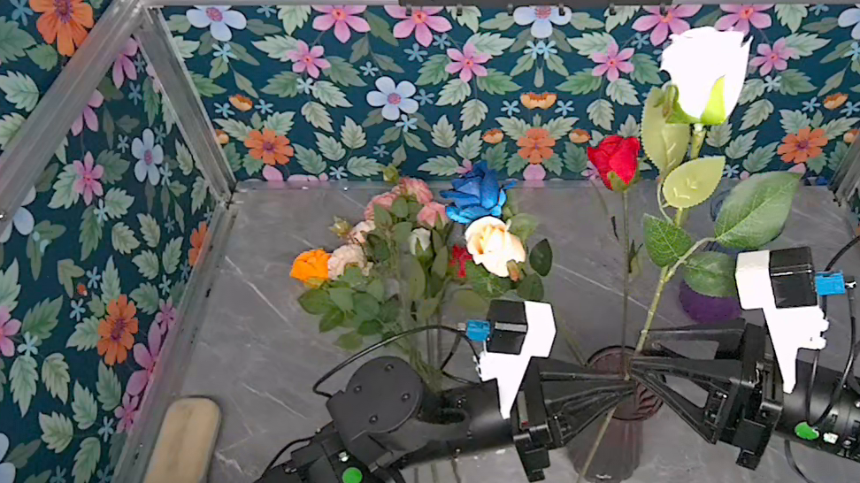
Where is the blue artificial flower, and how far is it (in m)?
(480, 194), 0.611 m
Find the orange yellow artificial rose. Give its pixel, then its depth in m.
(311, 266), 1.050 m
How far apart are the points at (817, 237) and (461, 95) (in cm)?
68.2
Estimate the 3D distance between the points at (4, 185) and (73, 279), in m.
0.206
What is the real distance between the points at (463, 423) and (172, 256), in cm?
80.1
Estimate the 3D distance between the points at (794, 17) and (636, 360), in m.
0.766
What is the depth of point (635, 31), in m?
1.018
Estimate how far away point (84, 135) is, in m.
0.872
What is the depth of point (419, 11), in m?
0.988
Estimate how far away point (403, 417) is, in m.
0.450
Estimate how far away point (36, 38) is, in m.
0.785
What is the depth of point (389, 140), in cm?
117.9
